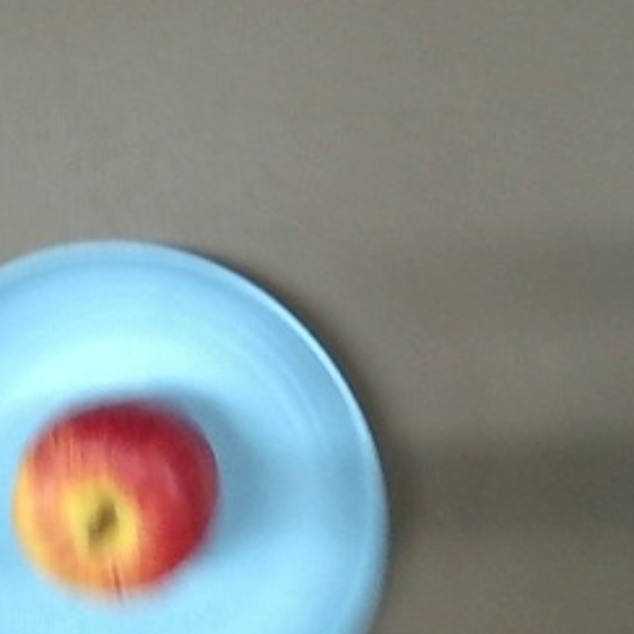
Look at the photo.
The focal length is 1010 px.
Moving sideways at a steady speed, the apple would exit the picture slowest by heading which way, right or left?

right

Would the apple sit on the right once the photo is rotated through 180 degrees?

yes

